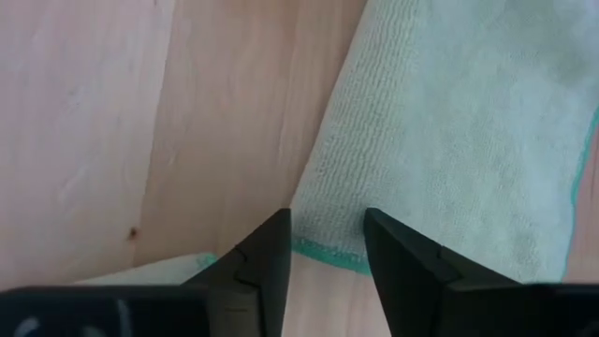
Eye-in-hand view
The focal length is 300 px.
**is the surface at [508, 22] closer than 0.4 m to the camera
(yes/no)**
Yes.

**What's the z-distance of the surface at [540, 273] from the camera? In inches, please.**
7.0

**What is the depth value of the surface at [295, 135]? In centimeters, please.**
12.7

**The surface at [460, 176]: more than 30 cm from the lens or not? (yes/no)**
No.

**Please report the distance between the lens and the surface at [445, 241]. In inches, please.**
6.0

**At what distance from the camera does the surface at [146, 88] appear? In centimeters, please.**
10.4

